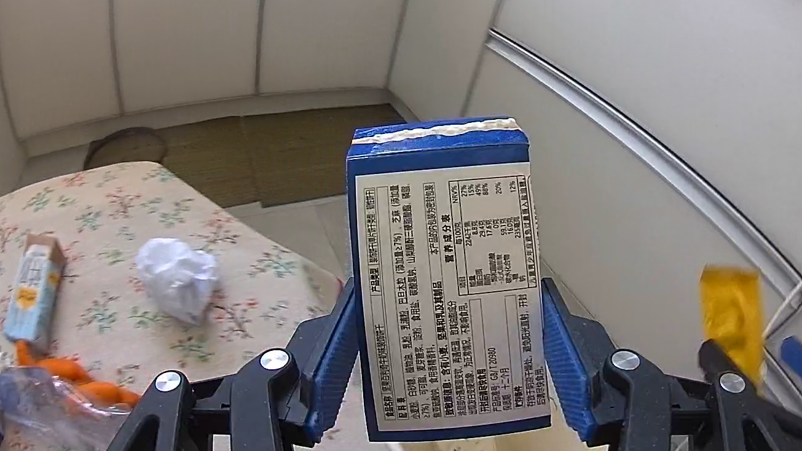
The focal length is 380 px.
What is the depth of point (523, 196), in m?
0.113
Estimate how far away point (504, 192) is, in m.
0.112
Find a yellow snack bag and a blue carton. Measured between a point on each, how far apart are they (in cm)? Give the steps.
Yellow snack bag: pixel (731, 290), depth ≈ 17.9 cm
Blue carton: pixel (444, 235), depth ≈ 11.0 cm
Gap in the image plane ≈ 17.6 cm
Depth gap = 17.9 - 11.0 = 6.9 cm
Straight-line distance = √(gap in the image plane² + depth gap²) = √(17.6² + 6.9²) = 18.9 cm
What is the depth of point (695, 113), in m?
0.418
